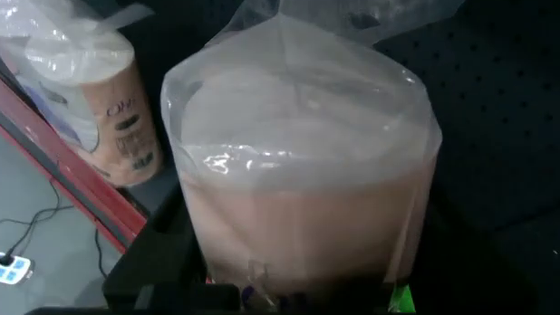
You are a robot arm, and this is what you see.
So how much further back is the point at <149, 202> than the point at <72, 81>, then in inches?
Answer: 5.1
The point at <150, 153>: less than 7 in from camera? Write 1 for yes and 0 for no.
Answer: 0
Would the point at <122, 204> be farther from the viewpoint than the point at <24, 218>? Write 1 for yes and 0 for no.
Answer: 0
